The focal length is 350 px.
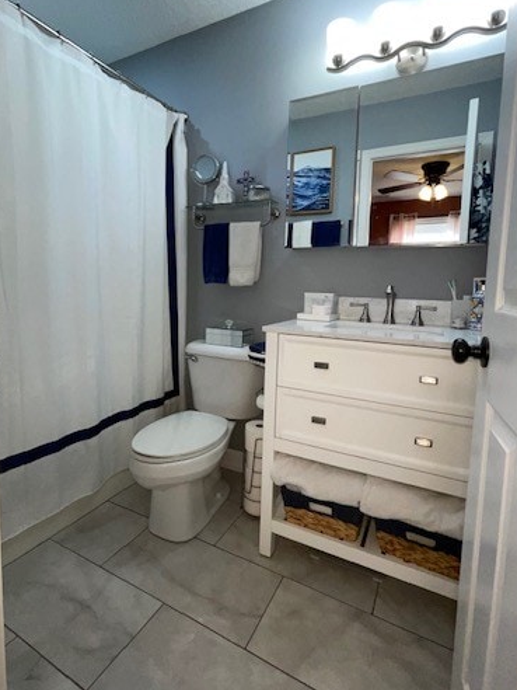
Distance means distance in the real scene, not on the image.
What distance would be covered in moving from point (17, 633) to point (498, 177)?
181cm

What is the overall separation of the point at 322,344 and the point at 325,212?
75 cm

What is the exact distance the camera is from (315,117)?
1.60 meters

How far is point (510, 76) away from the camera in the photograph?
0.69 m

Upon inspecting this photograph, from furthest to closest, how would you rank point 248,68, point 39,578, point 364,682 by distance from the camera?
1. point 248,68
2. point 39,578
3. point 364,682

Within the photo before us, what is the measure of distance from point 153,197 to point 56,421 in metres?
1.18

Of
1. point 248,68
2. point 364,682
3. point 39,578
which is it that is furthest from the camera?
point 248,68

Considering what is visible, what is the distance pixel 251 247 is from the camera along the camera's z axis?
5.84ft

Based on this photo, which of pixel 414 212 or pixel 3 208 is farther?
pixel 414 212

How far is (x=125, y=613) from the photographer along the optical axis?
1215 millimetres

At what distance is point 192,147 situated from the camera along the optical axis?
1.94 meters

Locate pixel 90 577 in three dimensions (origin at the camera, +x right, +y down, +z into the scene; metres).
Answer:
(-0.63, 0.85, 1.35)

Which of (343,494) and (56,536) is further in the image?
(56,536)

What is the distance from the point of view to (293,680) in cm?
106

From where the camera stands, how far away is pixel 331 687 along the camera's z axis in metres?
1.05

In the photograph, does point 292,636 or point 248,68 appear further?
point 248,68

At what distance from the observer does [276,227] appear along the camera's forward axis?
1.79m

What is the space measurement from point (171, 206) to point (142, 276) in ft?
1.48

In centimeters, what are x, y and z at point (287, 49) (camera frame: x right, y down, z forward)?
(14, -144, 163)

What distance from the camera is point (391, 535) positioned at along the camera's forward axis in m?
1.30

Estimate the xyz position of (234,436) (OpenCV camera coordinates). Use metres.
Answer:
(-0.15, 0.50, 2.04)

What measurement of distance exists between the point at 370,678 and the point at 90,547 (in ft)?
3.57

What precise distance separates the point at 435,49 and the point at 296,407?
1.53m
